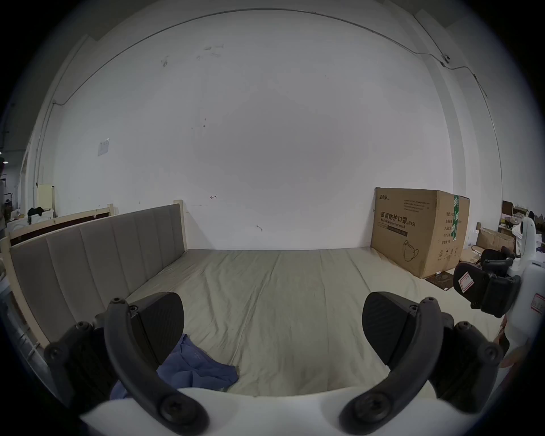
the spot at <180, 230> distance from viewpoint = 102.7cm
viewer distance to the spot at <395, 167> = 109.1cm
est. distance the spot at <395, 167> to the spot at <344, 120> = 60.0cm
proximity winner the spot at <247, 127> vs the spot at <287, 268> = The spot at <287, 268>
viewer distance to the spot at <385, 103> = 96.7cm
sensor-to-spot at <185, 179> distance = 107.0cm
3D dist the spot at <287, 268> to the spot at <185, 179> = 95.0cm
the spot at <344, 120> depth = 102.1cm
